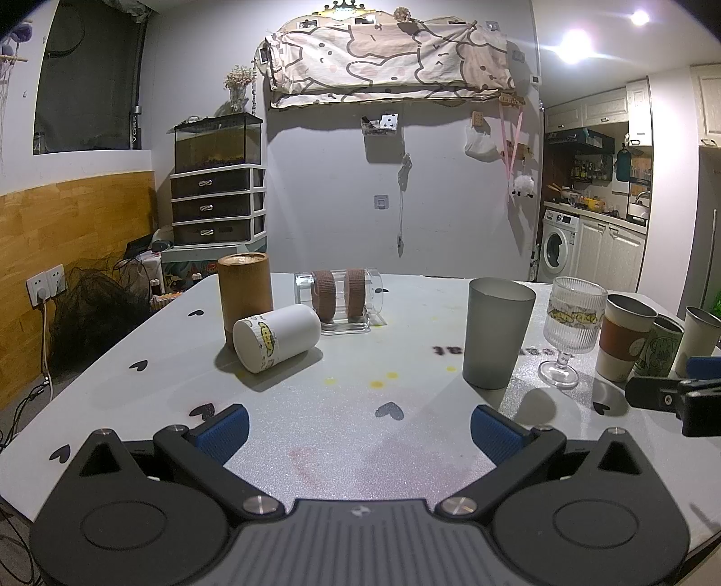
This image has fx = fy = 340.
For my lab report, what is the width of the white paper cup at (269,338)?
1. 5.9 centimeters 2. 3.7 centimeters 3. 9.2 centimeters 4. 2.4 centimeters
1
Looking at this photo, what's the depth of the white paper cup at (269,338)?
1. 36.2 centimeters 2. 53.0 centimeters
1
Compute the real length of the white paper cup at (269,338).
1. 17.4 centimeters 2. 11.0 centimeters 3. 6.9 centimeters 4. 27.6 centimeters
2
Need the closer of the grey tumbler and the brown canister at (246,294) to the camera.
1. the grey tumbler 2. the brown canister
1
